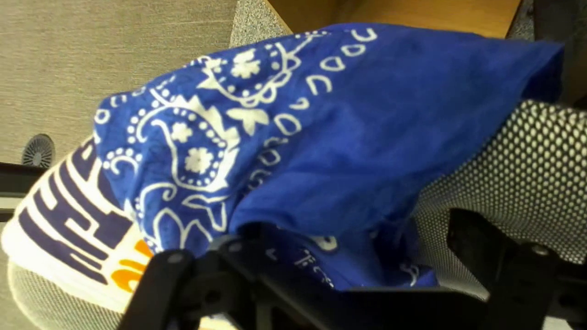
<question>Is the spot at pixel [443, 293] less than 5 cm out from the lens? Answer yes or no.</question>
<answer>No.</answer>
<question>Give me the depth of the spot at pixel [15, 35]. Reply in plain English.</question>
<answer>About 174.8 cm from the camera.</answer>
<question>Depth estimate for the spot located at [69, 220], please. Reply in plain English.</question>
<answer>The camera is 17.1 cm from the spot located at [69, 220].</answer>
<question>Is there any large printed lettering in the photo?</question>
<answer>Yes, on the pale item at the left.</answer>
<question>How far is the spot at pixel [373, 120] from where the picture was taken? Reply in plain English.</question>
<answer>Estimated at 11.3 cm.</answer>
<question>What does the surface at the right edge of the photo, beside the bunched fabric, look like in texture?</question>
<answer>It has a grey mesh texture with many small light and dark spots.</answer>
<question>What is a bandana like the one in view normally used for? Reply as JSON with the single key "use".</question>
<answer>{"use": "wearing around the head or neck"}</answer>
